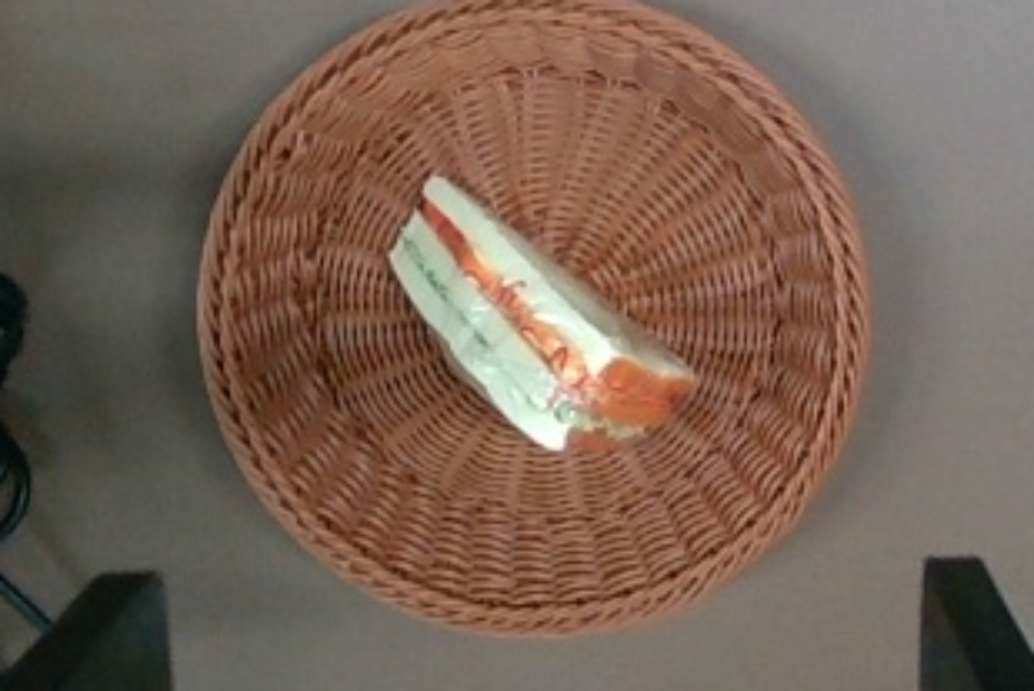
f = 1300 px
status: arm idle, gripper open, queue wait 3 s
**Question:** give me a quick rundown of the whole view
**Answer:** A sandwich wedge with white bread and an orange-red and green filling lies in a round woven basket. The basket sits on a plain grey surface, with some black cable-like items at the left edge. Two dark gripper fingers show in the bottom corners.

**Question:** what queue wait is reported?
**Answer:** 3 s

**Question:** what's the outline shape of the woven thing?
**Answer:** Round

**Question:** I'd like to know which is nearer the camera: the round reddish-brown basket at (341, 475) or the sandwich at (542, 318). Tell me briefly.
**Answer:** The closer one is the sandwich.

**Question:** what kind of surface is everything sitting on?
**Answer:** It's a plain, greyish flat surface.

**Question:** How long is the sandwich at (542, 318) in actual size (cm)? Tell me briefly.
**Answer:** I'd guess 13.9 centimeters.

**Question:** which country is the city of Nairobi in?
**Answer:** Nairobi is in Kenya.

